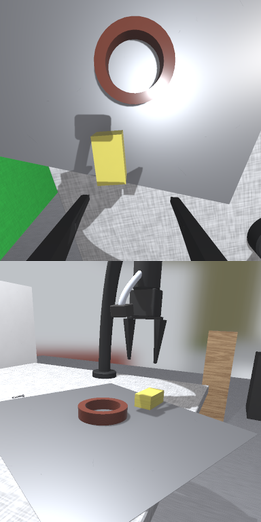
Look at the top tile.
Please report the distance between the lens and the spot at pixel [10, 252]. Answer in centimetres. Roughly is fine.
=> Roughly 117 centimetres from the viewpoint.
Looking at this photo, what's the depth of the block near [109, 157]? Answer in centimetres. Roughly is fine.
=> Depth: 18 centimetres.
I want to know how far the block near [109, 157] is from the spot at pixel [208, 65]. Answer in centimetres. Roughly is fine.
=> Estimated: 20 centimetres.
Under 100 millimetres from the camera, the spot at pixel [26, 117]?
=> No.
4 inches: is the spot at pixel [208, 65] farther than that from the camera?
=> Yes.
